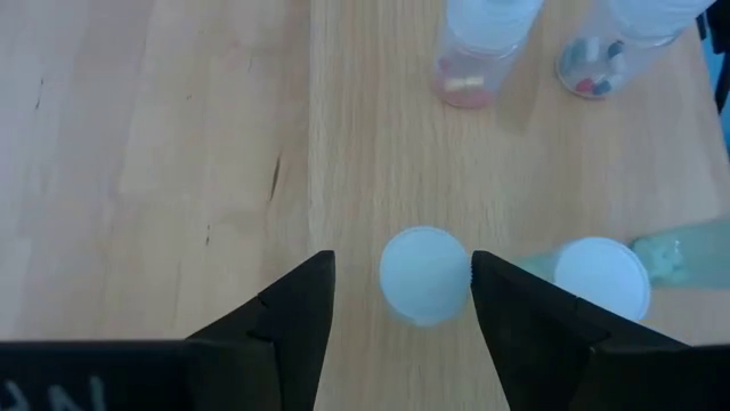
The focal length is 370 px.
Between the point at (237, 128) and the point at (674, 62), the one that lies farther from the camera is the point at (237, 128).
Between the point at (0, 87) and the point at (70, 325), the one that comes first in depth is the point at (70, 325).
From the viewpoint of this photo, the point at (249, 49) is 25 centimetres away.
